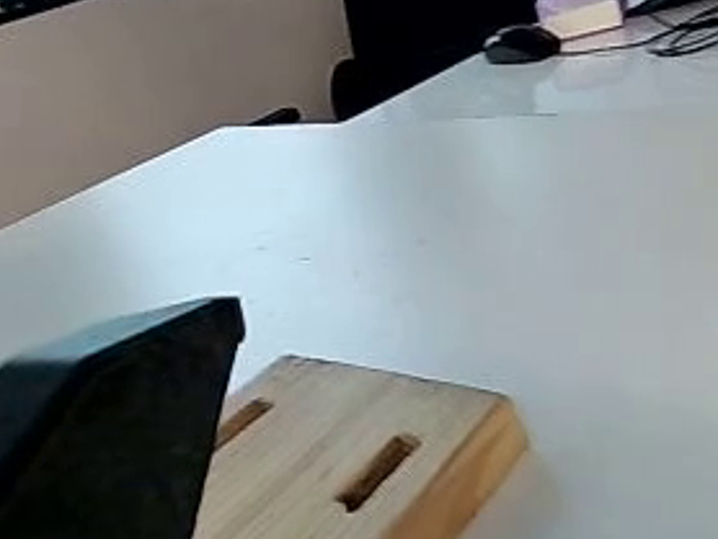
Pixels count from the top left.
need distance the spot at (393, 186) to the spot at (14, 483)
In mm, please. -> 568
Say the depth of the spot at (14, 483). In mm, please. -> 68
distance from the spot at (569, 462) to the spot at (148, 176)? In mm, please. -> 759
